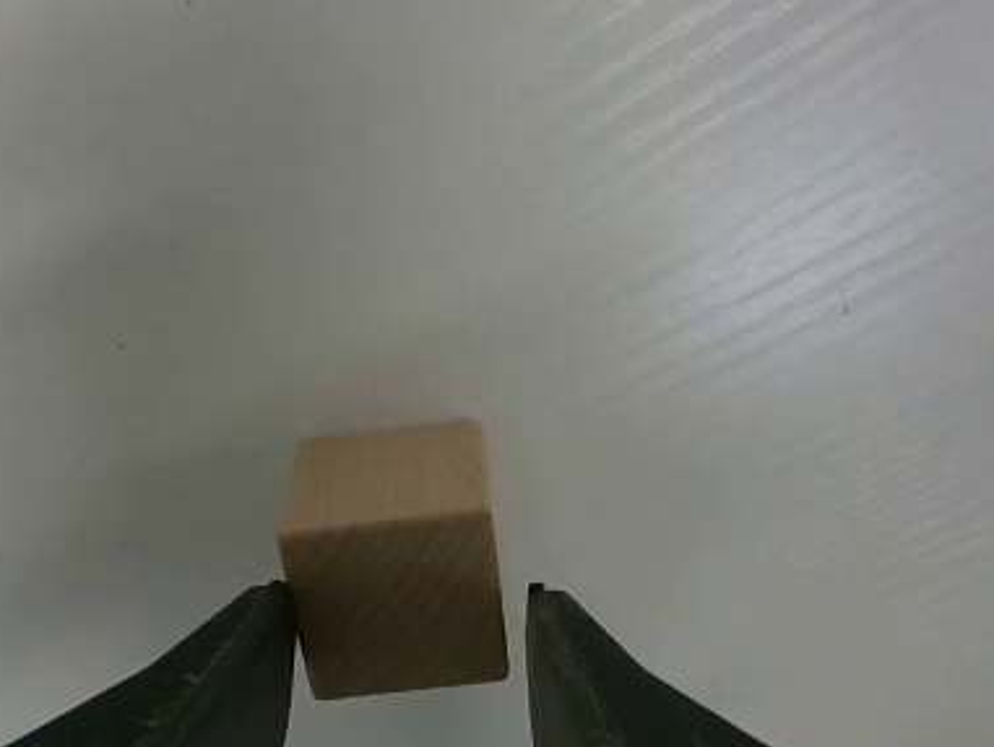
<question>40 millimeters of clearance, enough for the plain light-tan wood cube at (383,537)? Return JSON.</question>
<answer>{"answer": true}</answer>
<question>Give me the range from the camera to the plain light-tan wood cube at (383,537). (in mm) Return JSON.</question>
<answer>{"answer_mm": 137}</answer>
